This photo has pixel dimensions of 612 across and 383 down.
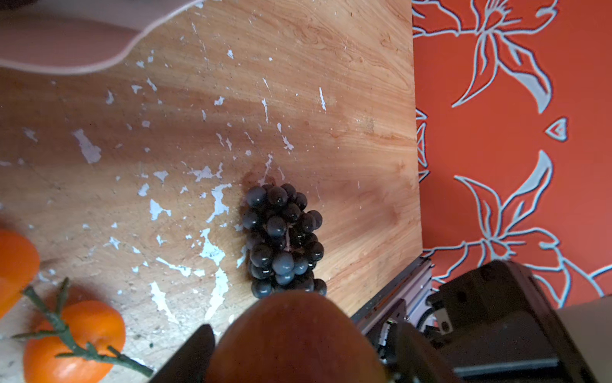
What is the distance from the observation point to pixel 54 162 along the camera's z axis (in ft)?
0.48

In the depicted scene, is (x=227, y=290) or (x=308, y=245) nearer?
(x=227, y=290)

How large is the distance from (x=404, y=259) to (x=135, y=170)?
525mm

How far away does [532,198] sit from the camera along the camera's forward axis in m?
0.56

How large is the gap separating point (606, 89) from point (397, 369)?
2.220 ft

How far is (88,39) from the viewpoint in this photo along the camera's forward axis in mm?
113

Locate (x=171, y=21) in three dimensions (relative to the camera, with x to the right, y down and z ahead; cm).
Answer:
(-10.3, -12.1, 19.5)

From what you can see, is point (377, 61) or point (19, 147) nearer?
point (19, 147)

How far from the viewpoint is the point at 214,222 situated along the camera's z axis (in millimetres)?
221

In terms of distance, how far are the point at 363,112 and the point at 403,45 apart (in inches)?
10.21

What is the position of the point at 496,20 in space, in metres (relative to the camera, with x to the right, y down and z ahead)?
(0.417, -0.349, 0.567)

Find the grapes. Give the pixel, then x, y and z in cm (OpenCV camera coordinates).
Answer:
[281,237], at (-2.2, 3.8, 22.9)

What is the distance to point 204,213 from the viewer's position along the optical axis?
0.21m

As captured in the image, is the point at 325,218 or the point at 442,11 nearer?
the point at 325,218

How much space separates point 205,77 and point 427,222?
0.66 meters

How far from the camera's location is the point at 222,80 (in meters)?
0.23

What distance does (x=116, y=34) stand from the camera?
122 mm

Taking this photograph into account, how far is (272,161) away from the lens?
0.898ft
